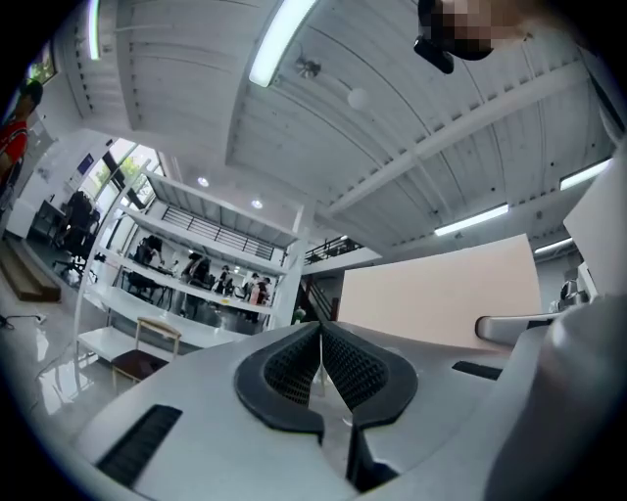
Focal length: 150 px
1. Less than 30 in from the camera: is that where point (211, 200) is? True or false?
False.
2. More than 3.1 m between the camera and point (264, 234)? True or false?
False.
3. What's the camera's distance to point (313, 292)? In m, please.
5.285
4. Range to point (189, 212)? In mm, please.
1451
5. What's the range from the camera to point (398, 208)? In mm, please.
2275
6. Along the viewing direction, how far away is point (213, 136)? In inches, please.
57.5
